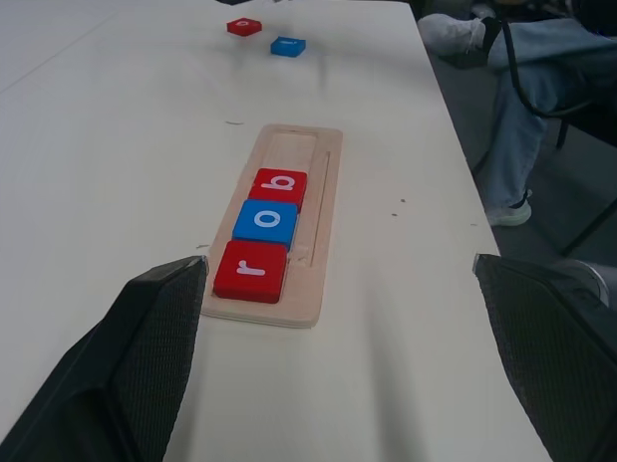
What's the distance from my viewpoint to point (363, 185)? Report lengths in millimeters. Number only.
264

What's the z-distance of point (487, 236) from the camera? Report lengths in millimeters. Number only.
233

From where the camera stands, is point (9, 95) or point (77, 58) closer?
point (9, 95)

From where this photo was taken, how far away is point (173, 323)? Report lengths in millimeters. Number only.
80

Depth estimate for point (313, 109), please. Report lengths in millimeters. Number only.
336

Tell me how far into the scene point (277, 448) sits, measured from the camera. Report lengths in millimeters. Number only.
147

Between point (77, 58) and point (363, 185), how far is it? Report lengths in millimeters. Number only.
328

